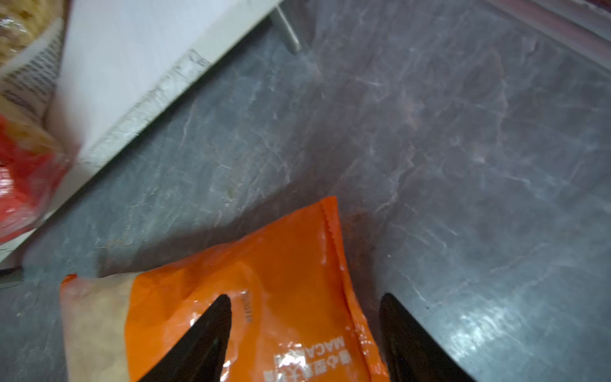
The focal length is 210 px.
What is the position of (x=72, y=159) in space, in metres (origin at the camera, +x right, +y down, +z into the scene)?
(-0.164, -0.017, 0.153)

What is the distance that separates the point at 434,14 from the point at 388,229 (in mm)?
132

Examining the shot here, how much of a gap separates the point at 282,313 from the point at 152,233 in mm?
161

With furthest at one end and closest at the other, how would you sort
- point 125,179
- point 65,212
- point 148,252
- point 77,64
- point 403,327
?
point 65,212 → point 125,179 → point 148,252 → point 77,64 → point 403,327

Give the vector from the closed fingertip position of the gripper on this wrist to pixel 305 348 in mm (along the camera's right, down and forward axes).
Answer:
(3, 31, 21)

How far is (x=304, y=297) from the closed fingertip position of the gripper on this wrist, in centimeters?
2.5

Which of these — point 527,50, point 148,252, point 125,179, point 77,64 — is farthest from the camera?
point 125,179

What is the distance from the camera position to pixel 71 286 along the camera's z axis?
194 mm

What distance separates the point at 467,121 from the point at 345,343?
136 millimetres

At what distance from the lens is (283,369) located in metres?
0.117

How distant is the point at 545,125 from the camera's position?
112 millimetres

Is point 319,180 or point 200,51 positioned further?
point 319,180

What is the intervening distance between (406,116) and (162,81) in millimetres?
151

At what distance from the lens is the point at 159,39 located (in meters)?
0.130

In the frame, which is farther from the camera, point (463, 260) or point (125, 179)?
point (125, 179)

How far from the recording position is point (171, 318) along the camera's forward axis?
139 millimetres

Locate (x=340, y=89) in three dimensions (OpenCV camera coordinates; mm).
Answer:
(28, -65, 154)

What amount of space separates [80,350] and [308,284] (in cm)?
21.1

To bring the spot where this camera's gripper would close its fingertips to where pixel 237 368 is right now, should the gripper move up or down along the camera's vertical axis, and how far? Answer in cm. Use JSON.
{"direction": "down", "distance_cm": 5.0}

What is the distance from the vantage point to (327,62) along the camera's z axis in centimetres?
16.0

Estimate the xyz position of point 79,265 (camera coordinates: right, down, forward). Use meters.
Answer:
(-0.254, 0.085, 0.244)

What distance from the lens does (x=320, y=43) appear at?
164 millimetres

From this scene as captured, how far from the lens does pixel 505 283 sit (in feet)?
0.367

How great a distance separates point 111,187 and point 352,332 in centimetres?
27.7

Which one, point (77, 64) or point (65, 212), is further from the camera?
point (65, 212)

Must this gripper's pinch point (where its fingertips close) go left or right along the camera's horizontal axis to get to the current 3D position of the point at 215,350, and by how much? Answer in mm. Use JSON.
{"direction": "left", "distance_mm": 32}

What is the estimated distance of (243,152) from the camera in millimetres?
179
